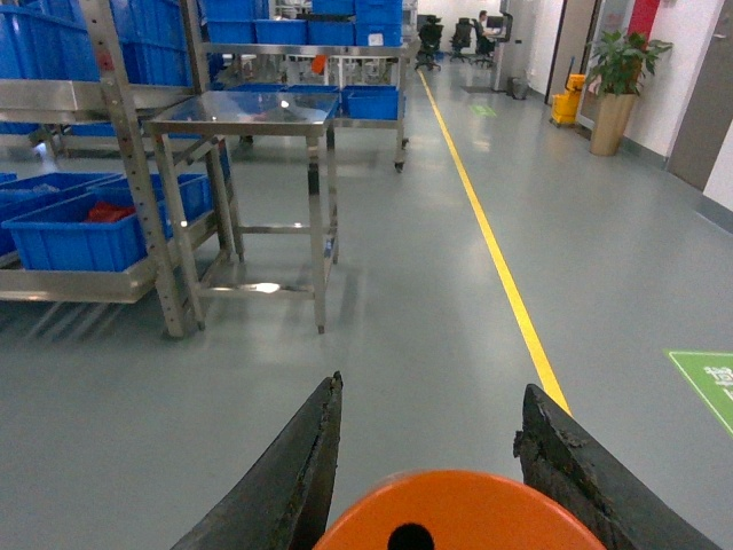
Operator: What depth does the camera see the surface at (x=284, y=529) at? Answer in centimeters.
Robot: 6.4 cm.
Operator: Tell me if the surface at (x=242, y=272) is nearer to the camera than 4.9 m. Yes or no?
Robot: Yes.
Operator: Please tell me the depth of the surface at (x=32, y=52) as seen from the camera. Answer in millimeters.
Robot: 1135 mm.
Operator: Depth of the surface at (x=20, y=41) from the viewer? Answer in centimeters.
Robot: 110.9 cm.
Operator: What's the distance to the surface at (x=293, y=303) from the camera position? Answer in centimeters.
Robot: 196.4 cm.
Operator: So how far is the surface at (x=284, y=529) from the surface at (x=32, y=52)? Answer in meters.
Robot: 1.490 m.
